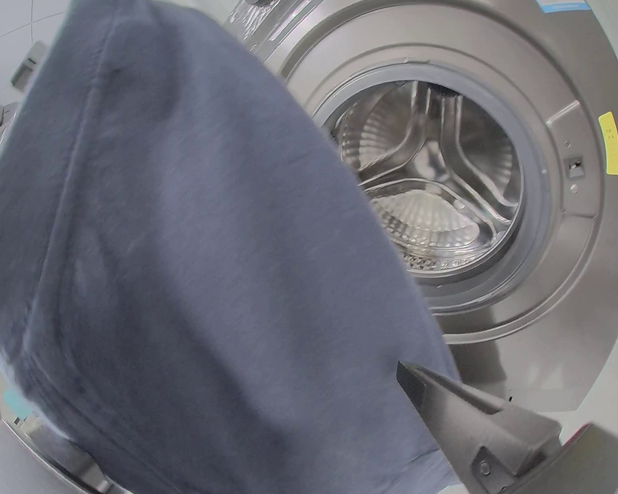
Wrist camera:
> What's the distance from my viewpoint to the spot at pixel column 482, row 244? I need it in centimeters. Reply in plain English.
The depth of the spot at pixel column 482, row 244 is 44.4 centimeters.
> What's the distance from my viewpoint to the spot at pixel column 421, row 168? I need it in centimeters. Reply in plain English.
The depth of the spot at pixel column 421, row 168 is 45.5 centimeters.
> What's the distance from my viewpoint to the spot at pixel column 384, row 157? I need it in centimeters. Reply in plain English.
The depth of the spot at pixel column 384, row 157 is 49.6 centimeters.
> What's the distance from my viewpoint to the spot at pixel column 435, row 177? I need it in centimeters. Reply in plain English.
The depth of the spot at pixel column 435, row 177 is 44.7 centimeters.
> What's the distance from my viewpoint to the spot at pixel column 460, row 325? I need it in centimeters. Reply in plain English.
The depth of the spot at pixel column 460, row 325 is 26.4 centimeters.
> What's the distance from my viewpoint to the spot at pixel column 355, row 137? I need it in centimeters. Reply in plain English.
The depth of the spot at pixel column 355, row 137 is 51.6 centimeters.
